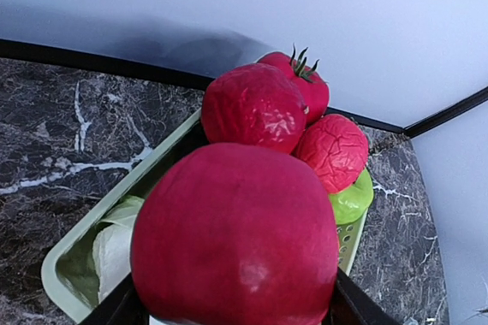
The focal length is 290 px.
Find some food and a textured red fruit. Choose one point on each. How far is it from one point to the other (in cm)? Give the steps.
Food: pixel (252, 106), depth: about 18.0 cm
Textured red fruit: pixel (235, 251), depth: about 6.8 cm
Offset in the image plane: about 4.6 cm
Depth offset = 18.0 - 6.8 = 11.2 cm
Distance = sqrt(offset in the image plane^2 + depth offset^2) = sqrt(4.6^2 + 11.2^2) = 12.1 cm
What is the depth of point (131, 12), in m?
0.257
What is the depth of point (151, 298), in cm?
7.0
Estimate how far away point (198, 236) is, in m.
0.071
